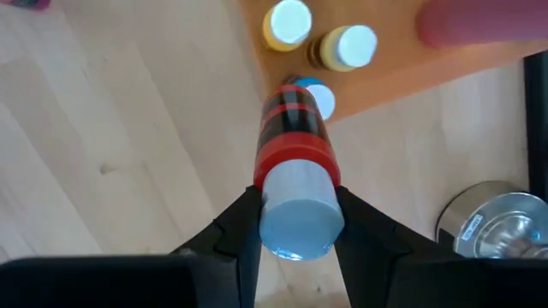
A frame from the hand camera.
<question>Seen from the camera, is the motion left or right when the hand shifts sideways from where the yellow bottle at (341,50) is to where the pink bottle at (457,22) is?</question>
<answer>right</answer>
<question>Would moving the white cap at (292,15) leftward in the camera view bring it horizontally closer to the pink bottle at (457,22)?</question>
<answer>no</answer>
